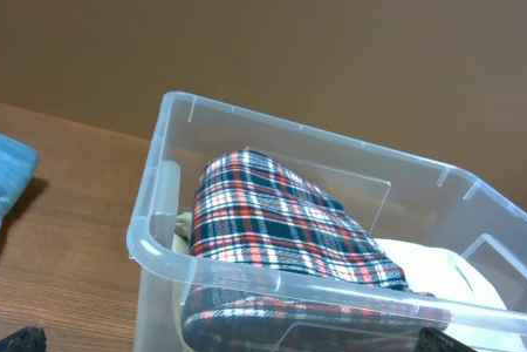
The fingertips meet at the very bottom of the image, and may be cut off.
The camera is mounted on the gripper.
left/right distance from the fingertips to the plaid cloth seen at (285, 230)
Report lengths in inches. Digits only. Count left as positive.
-1.6
Should the end effector go left or right so it's aligned with the container seen at (151, 235)?
left
What's the approach distance from the fingertips to the plaid cloth seen at (285, 230)? Report lengths in inches. Digits only.
7.4
